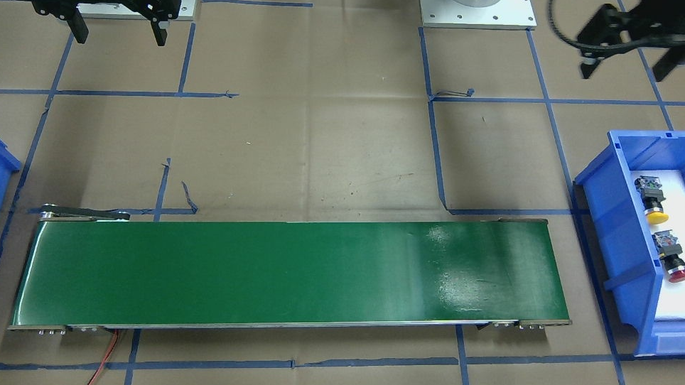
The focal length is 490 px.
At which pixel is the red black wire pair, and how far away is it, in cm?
(116, 334), 73.3 cm
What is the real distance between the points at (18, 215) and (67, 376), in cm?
28.2
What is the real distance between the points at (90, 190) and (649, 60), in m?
1.15
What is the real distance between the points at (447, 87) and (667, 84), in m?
0.47
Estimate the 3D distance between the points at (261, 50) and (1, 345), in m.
0.66
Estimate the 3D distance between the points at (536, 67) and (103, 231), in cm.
87.0
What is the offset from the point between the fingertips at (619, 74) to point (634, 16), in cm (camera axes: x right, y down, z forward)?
-3.2, -5.0, -8.7
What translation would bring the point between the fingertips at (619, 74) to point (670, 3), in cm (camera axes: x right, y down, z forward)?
-2.2, -5.2, -12.9
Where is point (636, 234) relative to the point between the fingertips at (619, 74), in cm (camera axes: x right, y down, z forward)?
10.3, 22.5, 13.9
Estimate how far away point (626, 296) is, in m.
0.78
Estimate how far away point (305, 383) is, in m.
0.72
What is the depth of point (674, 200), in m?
0.86
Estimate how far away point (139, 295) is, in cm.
70.8
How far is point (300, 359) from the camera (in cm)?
73.9
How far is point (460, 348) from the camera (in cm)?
75.9
